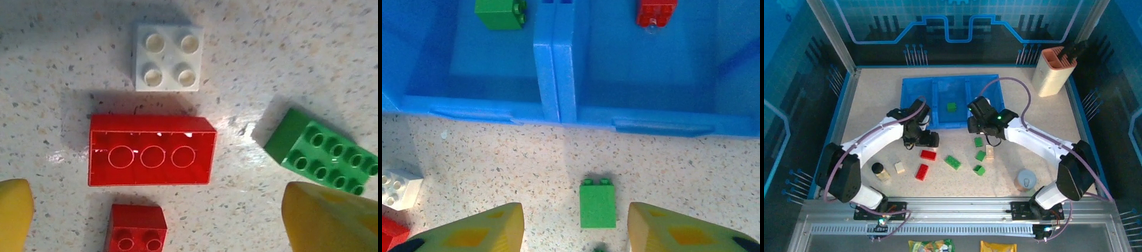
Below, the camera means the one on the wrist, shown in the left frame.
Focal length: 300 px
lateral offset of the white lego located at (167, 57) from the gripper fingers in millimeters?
Right: 5mm

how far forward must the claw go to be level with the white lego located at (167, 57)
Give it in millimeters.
Approximately 63mm

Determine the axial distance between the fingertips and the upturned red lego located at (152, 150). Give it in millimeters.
Approximately 56mm

